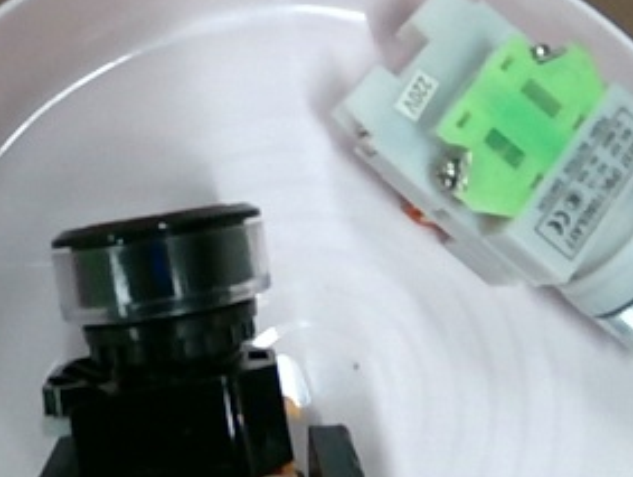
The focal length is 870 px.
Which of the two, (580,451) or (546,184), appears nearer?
(546,184)

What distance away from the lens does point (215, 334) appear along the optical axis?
0.427 feet

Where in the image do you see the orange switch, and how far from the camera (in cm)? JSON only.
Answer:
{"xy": [177, 466], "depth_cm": 12.6}

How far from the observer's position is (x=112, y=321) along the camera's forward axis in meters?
0.13

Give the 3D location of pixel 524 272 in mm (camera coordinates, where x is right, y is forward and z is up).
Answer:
(38, 161, -6)

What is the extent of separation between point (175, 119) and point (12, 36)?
0.03 meters

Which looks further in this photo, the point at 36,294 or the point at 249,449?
the point at 36,294

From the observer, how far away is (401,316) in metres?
0.17

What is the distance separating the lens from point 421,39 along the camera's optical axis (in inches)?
6.41

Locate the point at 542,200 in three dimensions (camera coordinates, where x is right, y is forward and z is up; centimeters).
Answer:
(3.9, 15.4, 0.7)

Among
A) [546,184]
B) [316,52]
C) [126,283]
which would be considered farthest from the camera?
[316,52]

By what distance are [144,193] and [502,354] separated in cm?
7.8

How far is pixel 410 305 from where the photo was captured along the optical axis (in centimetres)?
17.6

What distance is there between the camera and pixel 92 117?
0.16 m

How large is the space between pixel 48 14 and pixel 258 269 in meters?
0.07

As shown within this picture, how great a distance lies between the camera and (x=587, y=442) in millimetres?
180

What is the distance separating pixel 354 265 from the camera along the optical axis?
0.17m

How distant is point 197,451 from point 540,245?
6.8 cm
